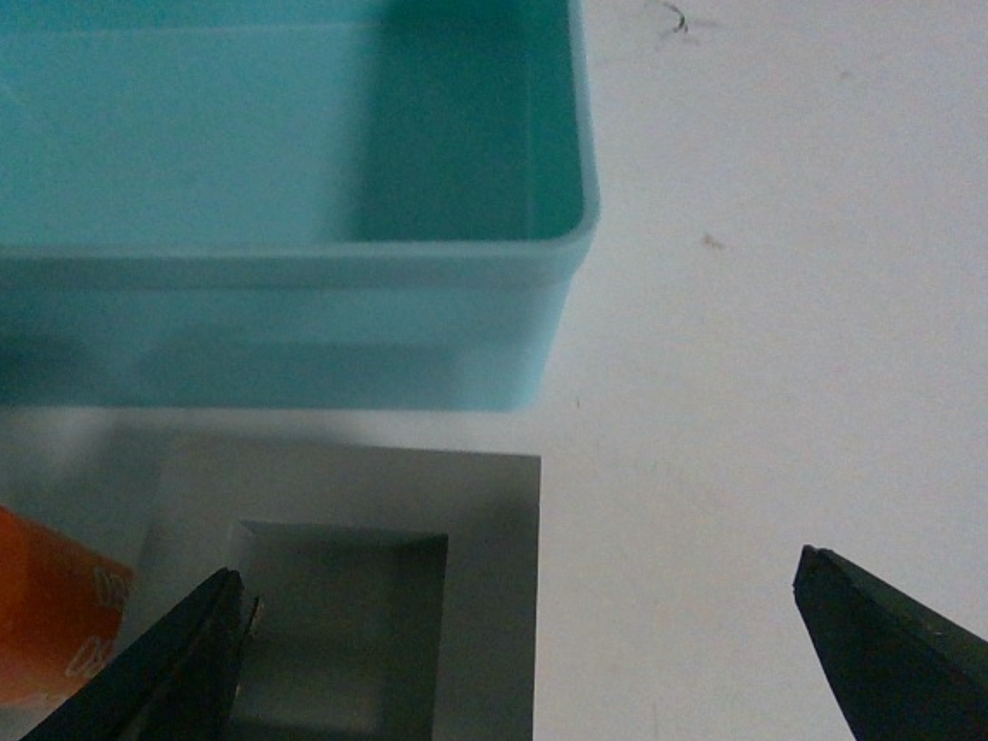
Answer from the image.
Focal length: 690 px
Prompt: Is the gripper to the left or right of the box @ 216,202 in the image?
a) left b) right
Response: b) right

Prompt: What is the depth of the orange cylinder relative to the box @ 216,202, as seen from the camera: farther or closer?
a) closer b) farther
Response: a) closer

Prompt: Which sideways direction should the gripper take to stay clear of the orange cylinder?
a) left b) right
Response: b) right

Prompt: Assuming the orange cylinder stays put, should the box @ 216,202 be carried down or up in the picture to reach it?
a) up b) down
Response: b) down

